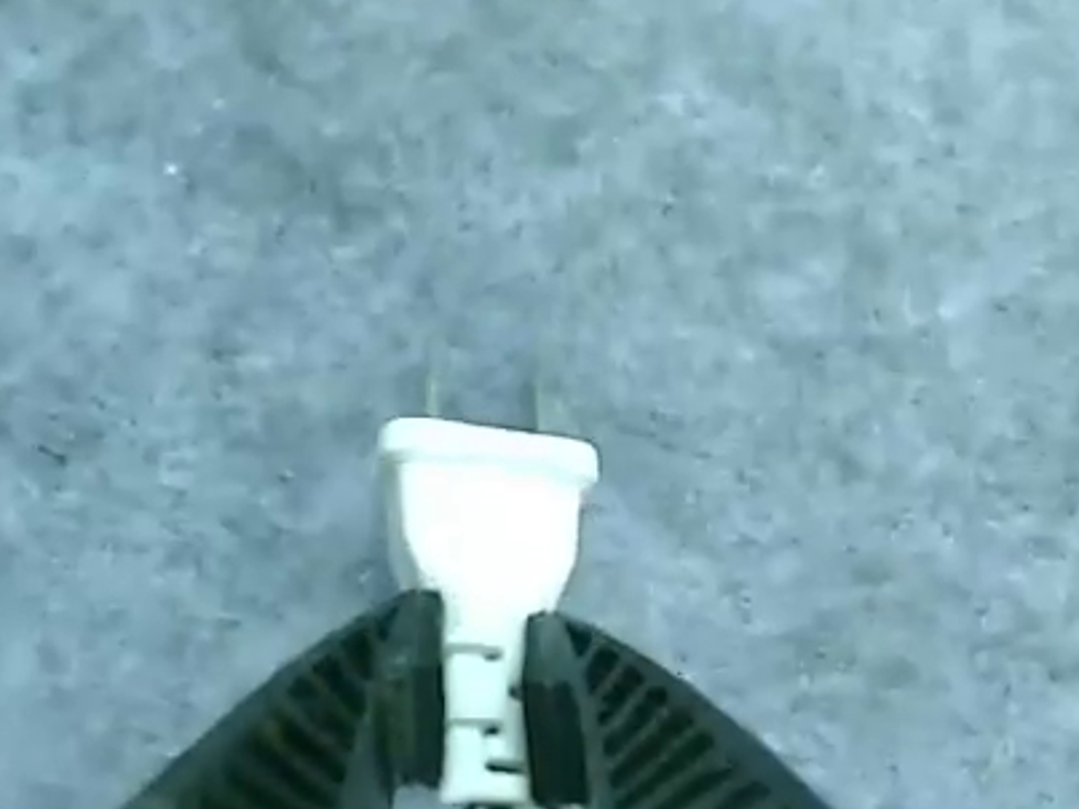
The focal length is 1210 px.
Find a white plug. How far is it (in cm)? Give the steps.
Location: (485, 499)
Endpoints: (442, 794), (493, 428)
Size in the image = √((493 − 442)² + (794 − 428)²) = 370 px
True size ≈ 3.9 cm
Depth = focal length × true size / size in the image = 1210 × 3.9 / 370 = 12.8 cm
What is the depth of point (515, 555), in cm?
13.0
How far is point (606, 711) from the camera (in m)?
0.110
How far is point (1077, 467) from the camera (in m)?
0.156
